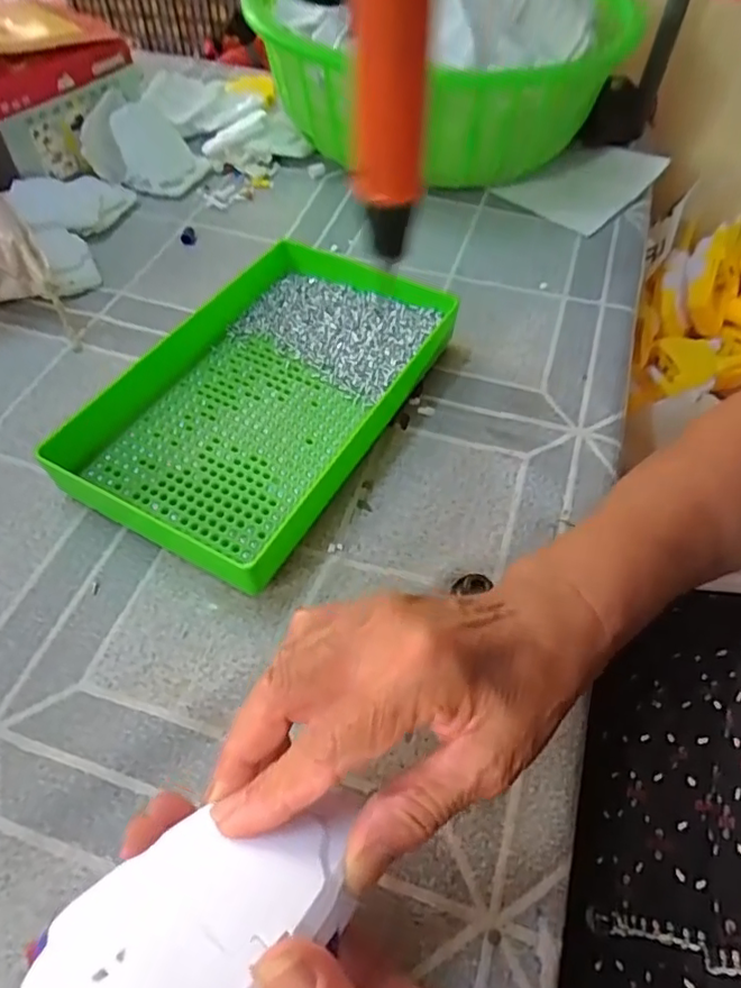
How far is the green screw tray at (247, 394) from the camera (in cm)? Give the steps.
Edges: (348, 258), (138, 535)
Real span: about 21.3 cm
Apparent span = sqrt((348 - 138)^2 + (535 - 258)^2) = 348 px
Focal length: about 630 px
Distance from the camera = focal length * real span / apparent span = 630 * 21.3 / 348 = 38.6 cm
